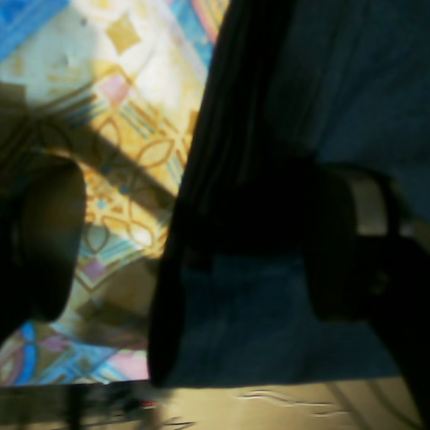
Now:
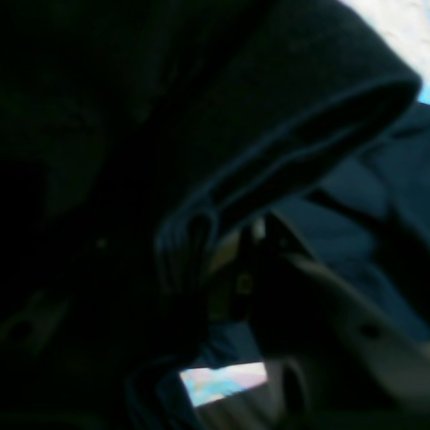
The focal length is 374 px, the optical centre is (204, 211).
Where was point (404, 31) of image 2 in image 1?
out of view
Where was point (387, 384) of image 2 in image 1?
on the gripper
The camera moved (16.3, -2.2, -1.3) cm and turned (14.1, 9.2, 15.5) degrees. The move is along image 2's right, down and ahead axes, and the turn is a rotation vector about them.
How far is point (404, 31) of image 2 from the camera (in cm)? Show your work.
In image 1: out of view, so can't triangulate
Depth by eye ~ 27.3 cm
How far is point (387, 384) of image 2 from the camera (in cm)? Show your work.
In image 1: it moves with the camera, so can't triangulate
Depth by eye ~ 5.3 cm
